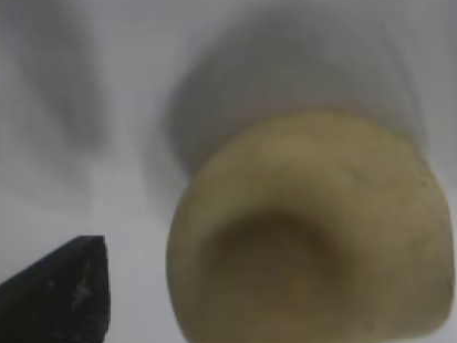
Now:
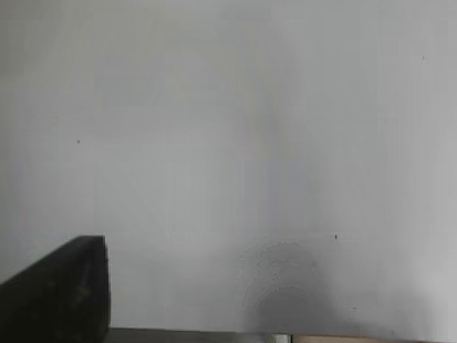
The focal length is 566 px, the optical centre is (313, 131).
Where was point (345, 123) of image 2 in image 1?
out of view
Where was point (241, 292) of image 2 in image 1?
out of view
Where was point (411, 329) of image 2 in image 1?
out of view
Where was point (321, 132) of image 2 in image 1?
out of view
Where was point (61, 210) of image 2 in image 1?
out of view
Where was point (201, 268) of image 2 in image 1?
out of view
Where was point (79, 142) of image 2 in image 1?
out of view
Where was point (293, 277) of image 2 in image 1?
out of view
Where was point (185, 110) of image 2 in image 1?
out of view
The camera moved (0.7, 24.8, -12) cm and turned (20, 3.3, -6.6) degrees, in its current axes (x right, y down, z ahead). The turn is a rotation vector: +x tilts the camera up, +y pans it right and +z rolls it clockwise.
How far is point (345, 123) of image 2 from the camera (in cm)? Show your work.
Match in image 1: out of view, so can't triangulate
Depth ≈ 29.4 cm
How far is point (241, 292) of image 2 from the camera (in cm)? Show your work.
Match in image 1: out of view, so can't triangulate
Depth ≈ 30.9 cm
